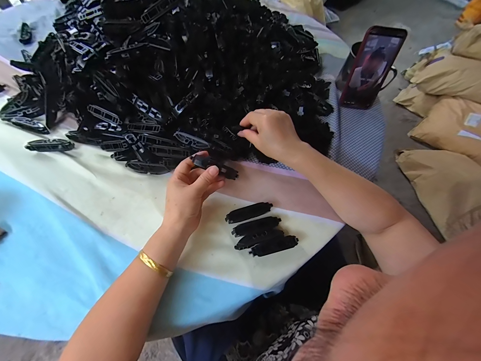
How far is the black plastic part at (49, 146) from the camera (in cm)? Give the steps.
Edge pixels: (24, 145), (74, 146)
Real size across the line of sight ≈ 9.4 cm
Apparent size = √((74 - 24)² + (146 - 145)²) = 50 px
Focal length ≈ 210 px
Depth = focal length · real size / apparent size = 210 · 9.4 / 50 = 39.5 cm
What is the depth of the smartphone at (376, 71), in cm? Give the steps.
Edge pixels: (391, 27), (358, 108)
Real size across the line of sight ≈ 18.9 cm
Apparent size = √((391 - 358)² + (108 - 27)²) = 87 px
Depth = focal length · real size / apparent size = 210 · 18.9 / 87 = 45.6 cm
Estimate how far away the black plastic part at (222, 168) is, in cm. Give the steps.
Edge pixels: (190, 157), (238, 175)
Real size across the line of sight ≈ 8.3 cm
Apparent size = √((238 - 190)² + (175 - 157)²) = 51 px
Depth = focal length · real size / apparent size = 210 · 8.3 / 51 = 34.2 cm
